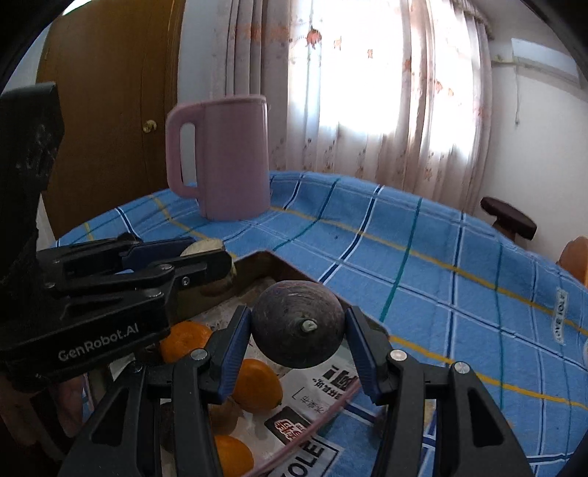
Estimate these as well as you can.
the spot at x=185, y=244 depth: 15 centimetres
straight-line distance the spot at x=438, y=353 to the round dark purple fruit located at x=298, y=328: 16 centimetres
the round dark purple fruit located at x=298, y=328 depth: 10 centimetres
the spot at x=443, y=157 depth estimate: 134 centimetres
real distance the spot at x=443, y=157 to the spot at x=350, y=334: 182 centimetres
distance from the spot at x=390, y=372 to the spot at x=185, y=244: 15 centimetres
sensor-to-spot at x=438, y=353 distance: 16 centimetres
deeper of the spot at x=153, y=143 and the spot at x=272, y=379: the spot at x=153, y=143
